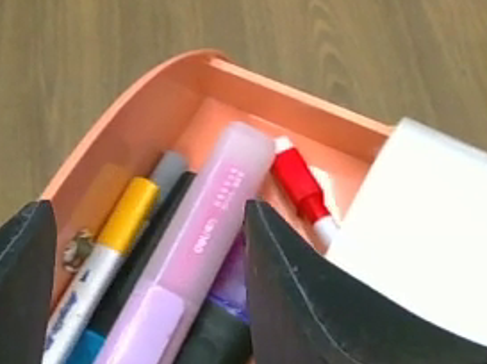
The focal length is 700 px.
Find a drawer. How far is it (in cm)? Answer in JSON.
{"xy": [136, 95], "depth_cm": 24.3}
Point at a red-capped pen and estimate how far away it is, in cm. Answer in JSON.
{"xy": [302, 190], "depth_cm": 26.8}
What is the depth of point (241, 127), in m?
0.28
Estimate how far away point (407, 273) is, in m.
0.19
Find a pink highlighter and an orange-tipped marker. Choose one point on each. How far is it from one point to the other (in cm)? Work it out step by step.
Pink highlighter: at (181, 300), depth ≈ 24.2 cm
Orange-tipped marker: at (109, 247), depth ≈ 25.9 cm
Offset in the image plane ≈ 3.0 cm
Depth offset = 25.9 - 24.2 = 1.7 cm
Total distance = sqrt(offset in the image plane^2 + depth offset^2) = sqrt(3.0^2 + 1.7^2) = 3.4 cm
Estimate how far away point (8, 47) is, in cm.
56.6
